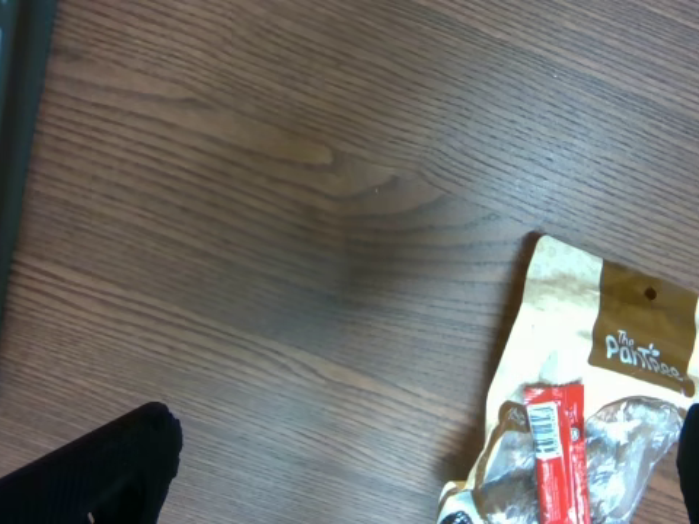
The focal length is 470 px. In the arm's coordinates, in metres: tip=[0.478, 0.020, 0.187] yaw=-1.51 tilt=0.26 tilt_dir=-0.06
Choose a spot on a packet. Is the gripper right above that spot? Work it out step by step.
Packet: at (619, 334)
Spot straight below the gripper: (409, 256)
Error right in the image ≈ 0.118 m
Error up in the image ≈ -0.038 m
Image right, in the arm's axes = (cos(yaw), sin(yaw)) = (cos(-1.51), sin(-1.51)) = (0.061, -0.998)
Image up, in the arm's axes = (-sin(yaw), cos(yaw)) = (0.998, 0.061)
Move = error right × image right + error up × image up = 0.118 × (0.061, -0.998) + (-0.038) × (0.998, 0.061) = (-0.031, -0.120) m
Goal = tip + move = (0.478, 0.020) + (-0.031, -0.120) = (0.447, -0.100) m
Distance to move = √((-0.031)² + (-0.120)²) = 0.124 m
Lined up (within 0.02 m)? 0.124 ≥ 0.02, so no
